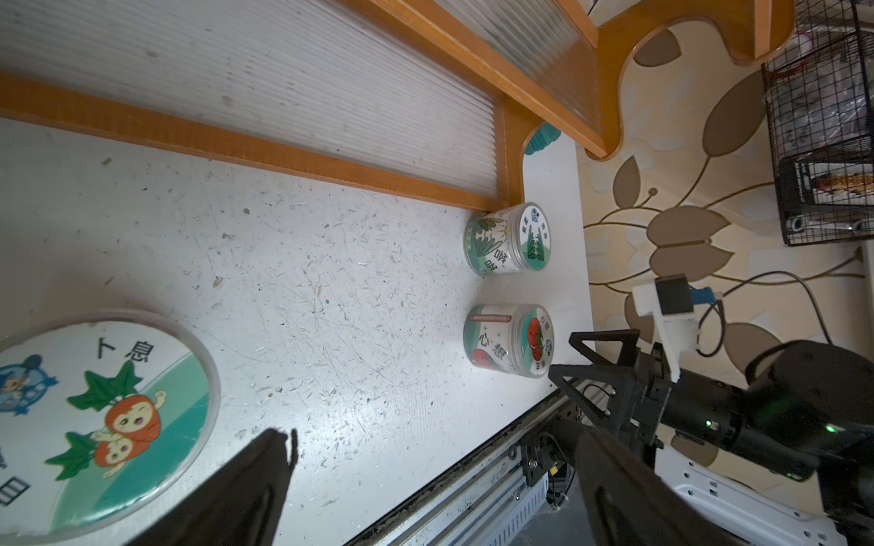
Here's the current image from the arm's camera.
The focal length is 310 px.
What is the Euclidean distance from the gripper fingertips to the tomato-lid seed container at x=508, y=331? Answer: Around 27.1 centimetres to the tomato-lid seed container at x=508, y=331.
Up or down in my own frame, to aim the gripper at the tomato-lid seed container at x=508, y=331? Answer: In the gripper frame, the vertical direction toward the tomato-lid seed container at x=508, y=331 is down.
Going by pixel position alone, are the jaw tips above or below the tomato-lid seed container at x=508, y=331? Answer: The jaw tips appear below the tomato-lid seed container at x=508, y=331 in the image.
